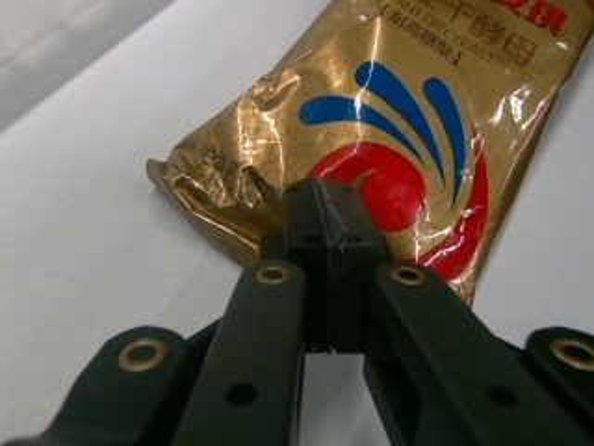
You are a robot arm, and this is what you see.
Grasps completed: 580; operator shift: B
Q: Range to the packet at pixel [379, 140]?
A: 9.7 centimeters.
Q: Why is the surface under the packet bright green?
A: The surface isn't green; it's white or pale grey.
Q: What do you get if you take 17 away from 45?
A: Taking 17 away from 45 leaves 28.
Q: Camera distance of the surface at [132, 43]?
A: 15.6 centimeters.
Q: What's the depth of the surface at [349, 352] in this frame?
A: 7.8 centimeters.
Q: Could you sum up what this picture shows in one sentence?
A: A dark gripper with closed jaws is positioned over a shiny gold packet of dry yeast with blue and red designs, lying on a white surface.
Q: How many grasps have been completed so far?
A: 580 grasps
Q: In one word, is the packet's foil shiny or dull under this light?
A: Shiny
